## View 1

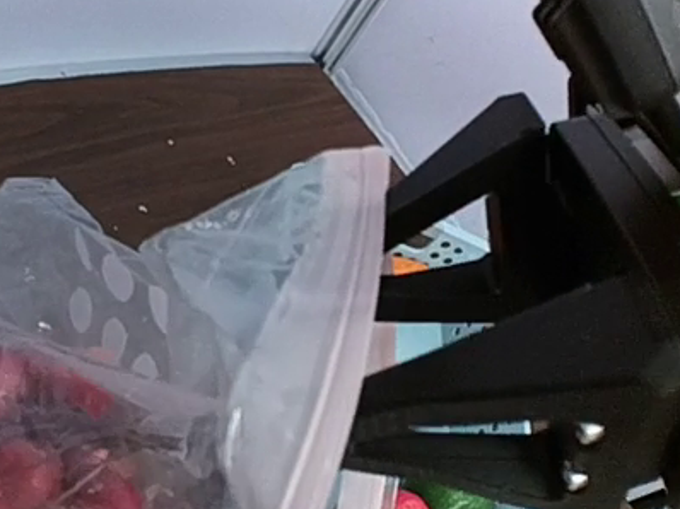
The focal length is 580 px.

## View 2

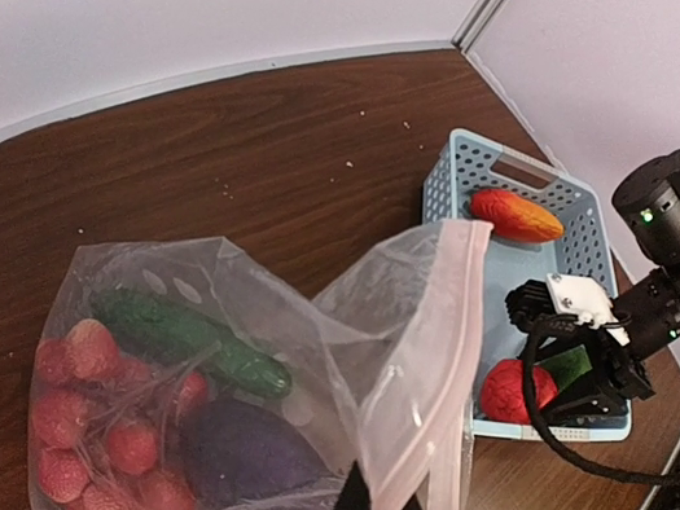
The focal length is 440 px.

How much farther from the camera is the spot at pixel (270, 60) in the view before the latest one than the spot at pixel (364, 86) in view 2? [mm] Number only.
135
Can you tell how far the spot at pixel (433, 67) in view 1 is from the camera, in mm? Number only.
659
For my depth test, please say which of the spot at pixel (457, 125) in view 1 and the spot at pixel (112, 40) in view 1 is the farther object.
spot at pixel (457, 125) in view 1
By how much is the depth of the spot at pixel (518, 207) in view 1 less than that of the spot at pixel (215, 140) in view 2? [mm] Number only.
287
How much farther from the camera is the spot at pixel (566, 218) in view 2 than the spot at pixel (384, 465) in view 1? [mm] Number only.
375
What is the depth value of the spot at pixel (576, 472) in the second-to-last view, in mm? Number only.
104
